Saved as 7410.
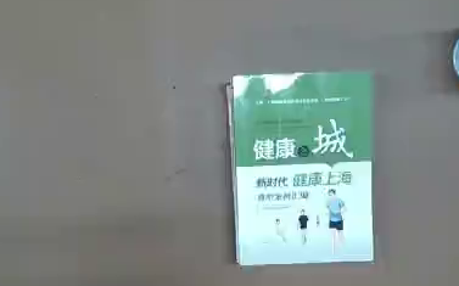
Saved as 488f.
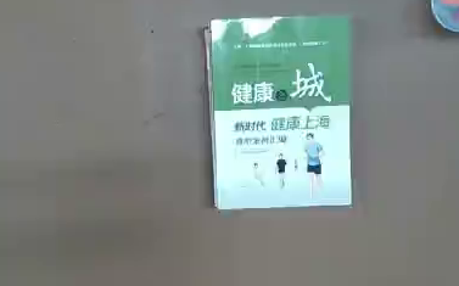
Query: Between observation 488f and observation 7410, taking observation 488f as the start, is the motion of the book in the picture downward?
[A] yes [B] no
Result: A
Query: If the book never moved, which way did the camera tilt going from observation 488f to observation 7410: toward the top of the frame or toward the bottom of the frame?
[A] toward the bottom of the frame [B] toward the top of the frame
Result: B
